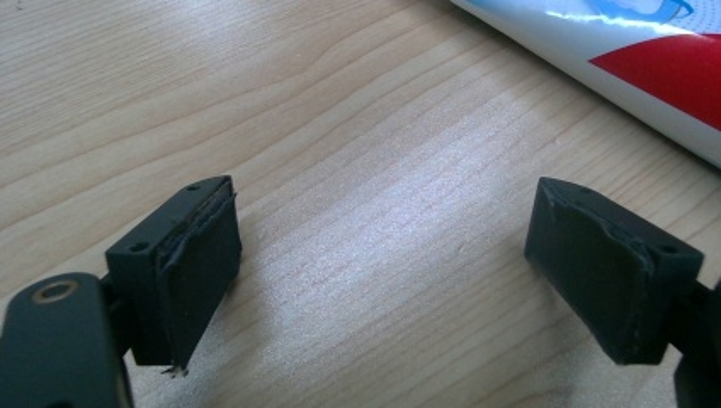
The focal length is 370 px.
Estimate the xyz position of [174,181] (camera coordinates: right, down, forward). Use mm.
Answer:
(-57, -7, 113)

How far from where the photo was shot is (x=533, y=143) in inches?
4.75

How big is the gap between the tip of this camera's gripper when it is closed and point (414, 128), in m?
0.030

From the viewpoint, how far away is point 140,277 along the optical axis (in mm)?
61

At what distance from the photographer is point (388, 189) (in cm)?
11.3

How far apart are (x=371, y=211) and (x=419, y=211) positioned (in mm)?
14

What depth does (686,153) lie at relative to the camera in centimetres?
12.0

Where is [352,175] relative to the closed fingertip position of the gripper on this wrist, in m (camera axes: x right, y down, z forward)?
(-0.012, -0.011, 0.003)

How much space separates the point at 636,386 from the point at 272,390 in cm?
9.0

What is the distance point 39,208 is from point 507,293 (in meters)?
0.137

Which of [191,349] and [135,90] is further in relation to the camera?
[135,90]

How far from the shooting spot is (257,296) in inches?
3.90

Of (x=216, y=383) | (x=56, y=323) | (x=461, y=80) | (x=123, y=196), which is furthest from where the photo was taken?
(x=461, y=80)

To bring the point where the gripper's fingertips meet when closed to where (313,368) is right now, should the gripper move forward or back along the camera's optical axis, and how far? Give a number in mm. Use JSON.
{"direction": "back", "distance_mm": 19}

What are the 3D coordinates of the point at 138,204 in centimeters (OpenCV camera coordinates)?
(-6.6, 0.0, 10.9)

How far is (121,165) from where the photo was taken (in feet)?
0.376

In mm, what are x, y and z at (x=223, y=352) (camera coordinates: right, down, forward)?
(-35, 38, 93)

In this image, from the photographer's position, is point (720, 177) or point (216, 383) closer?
point (216, 383)

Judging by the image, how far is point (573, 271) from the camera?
0.079 m

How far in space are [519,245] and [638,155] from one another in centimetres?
5.5

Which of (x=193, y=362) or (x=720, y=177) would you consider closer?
(x=193, y=362)

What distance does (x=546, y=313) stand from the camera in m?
0.098

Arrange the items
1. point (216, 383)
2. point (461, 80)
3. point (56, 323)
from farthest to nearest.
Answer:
point (461, 80), point (216, 383), point (56, 323)

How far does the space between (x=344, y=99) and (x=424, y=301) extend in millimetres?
72

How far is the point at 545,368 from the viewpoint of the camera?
0.304 feet

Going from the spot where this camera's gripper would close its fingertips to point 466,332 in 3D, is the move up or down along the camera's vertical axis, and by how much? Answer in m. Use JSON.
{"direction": "down", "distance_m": 0.032}

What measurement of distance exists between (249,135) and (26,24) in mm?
103
